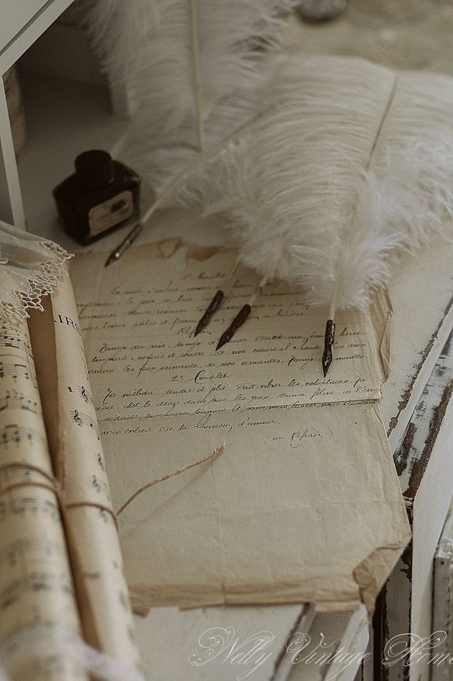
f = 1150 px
(1) What's the depth of the rolled sheet music located at (81, 477) in this frame? Roughly is fine.
Solution: 60 cm
(2) What's the depth of the beige string thread located at (172, 474) in this frame? Roughly is fine.
Solution: 66 cm
(3) What's the depth of the dark glass ink bottle in this frame? Roughly is fine.
Solution: 79 cm
(4) What's the depth of pixel (445, 295) in this frame? Roughly is fine.
Solution: 76 cm
(5) What's the depth of the ink bottle label in this frame? Roughly is fine.
Solution: 81 cm
(6) What's the depth of pixel (52, 313) in this frame? Roughly is fine.
Solution: 69 cm
(7) Which has the larger distance to the camera, pixel (215, 191) or pixel (85, 421)?
Solution: pixel (215, 191)
